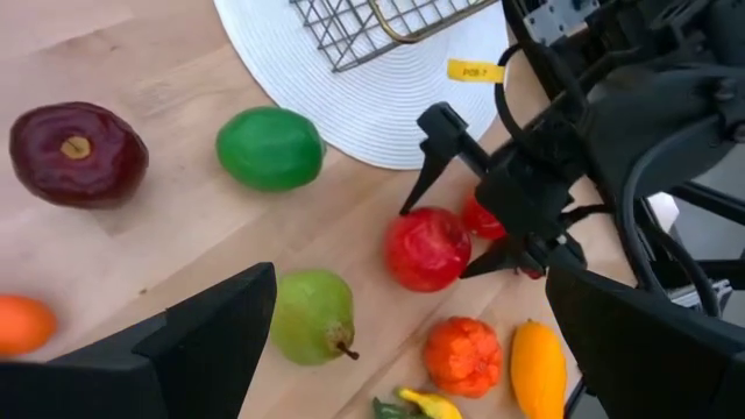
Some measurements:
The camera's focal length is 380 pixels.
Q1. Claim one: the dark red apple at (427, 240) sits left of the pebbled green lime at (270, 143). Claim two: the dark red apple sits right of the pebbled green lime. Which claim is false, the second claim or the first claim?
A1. the first claim

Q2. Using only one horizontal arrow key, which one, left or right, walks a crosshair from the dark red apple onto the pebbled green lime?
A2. left

